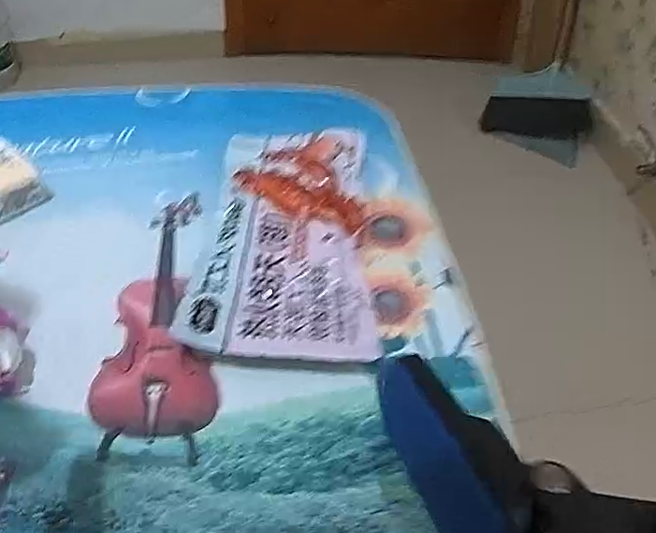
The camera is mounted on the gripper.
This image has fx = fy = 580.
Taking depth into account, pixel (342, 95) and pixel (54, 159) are 18.3 centimeters apart.
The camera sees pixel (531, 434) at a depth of 81.1 centimeters.
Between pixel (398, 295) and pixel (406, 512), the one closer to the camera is pixel (406, 512).
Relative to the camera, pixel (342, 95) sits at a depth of 35.7 centimeters.
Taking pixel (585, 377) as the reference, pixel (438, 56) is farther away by 77.5 centimeters.
